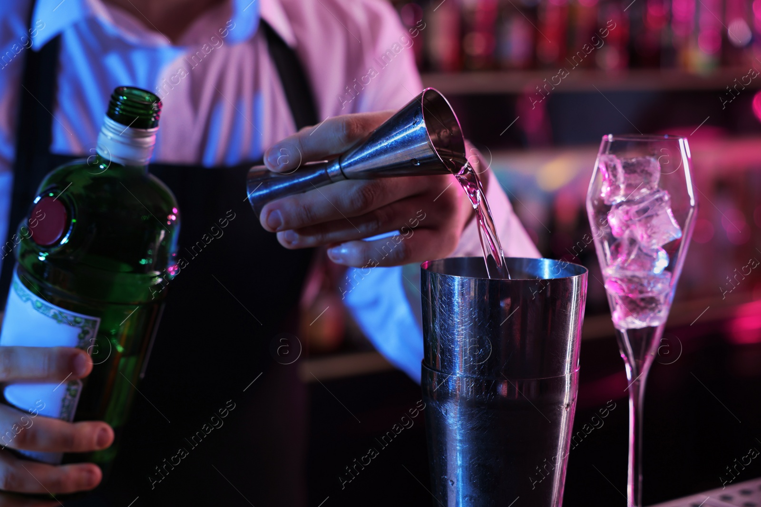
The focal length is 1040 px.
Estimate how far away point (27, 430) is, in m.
0.55
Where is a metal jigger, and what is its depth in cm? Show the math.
Position in the image: (376, 152)
Edge pixels: (249, 196), (459, 125)
Size in pixels = √((459 - 249)² + (196 - 125)²) = 222 px
Real size ≈ 10.6 cm
Distance from the camera = focal length · real size / size in pixels = 1040 · 10.6 / 222 = 49.7 cm
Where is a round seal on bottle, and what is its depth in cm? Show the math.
Position in the image: (48, 221)
Edge pixels: (43, 245), (53, 197)
Size in pixels = √((53 - 43)² + (245 - 197)²) = 49 px
Real size ≈ 2.7 cm
Distance from the camera = focal length · real size / size in pixels = 1040 · 2.7 / 49 = 57.3 cm
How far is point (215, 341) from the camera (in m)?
0.79
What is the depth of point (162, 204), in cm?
59.5
